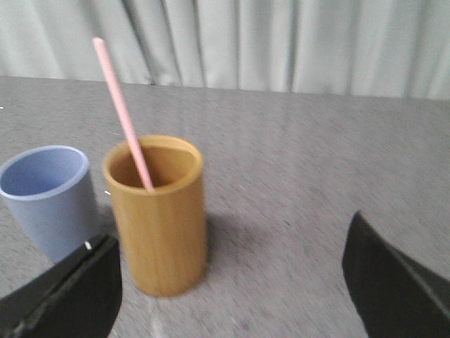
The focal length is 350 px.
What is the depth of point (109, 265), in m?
0.11
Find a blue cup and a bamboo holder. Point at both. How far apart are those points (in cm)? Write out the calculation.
Blue cup: at (46, 198), depth ≈ 29.4 cm
Bamboo holder: at (162, 218), depth ≈ 27.4 cm
Offset across the image ≈ 10.3 cm
Depth offset = 29.4 - 27.4 = 2.0 cm
Straight-line distance = √(offset across the image² + depth offset²) = √(10.3² + 2.0²) = 10.5 cm
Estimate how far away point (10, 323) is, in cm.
6.7
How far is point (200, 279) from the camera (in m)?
0.35
